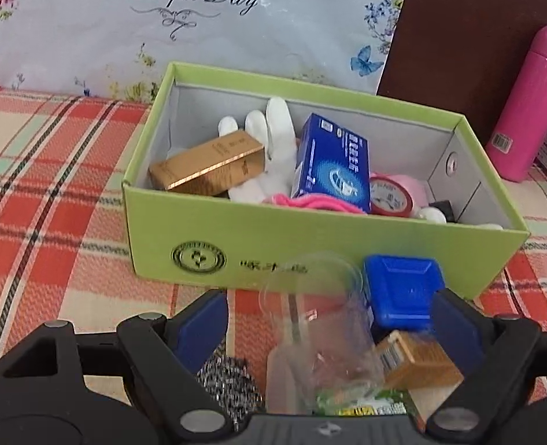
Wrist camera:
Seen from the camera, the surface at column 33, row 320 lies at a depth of 26 cm.
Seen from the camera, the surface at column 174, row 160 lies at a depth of 30 cm.
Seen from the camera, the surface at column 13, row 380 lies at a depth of 7 cm.
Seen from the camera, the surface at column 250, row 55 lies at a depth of 45 cm.
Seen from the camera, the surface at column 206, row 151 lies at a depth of 30 cm.
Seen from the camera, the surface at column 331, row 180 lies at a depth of 30 cm.
